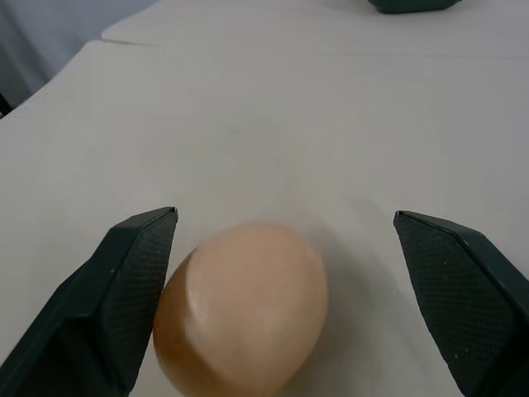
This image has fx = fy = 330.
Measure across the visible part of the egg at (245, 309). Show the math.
Real size ~ 4.2 cm
Edges: (157, 309), (326, 309)
Size in pixels = 326 - 157 = 169 px
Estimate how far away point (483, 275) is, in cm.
6.3
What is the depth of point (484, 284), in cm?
6.2
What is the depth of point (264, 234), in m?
0.088
